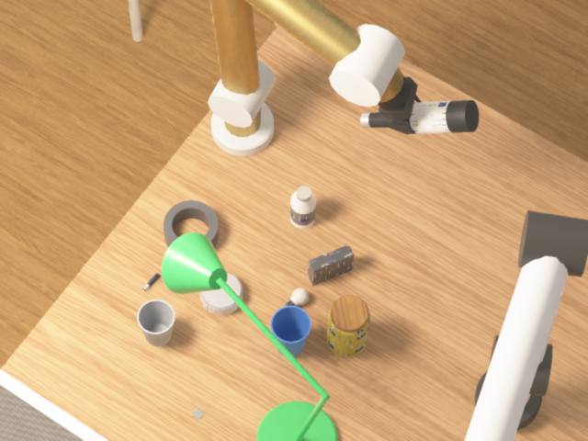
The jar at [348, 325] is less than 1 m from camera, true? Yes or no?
no
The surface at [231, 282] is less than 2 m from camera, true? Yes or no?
no
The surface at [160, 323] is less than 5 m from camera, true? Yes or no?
yes
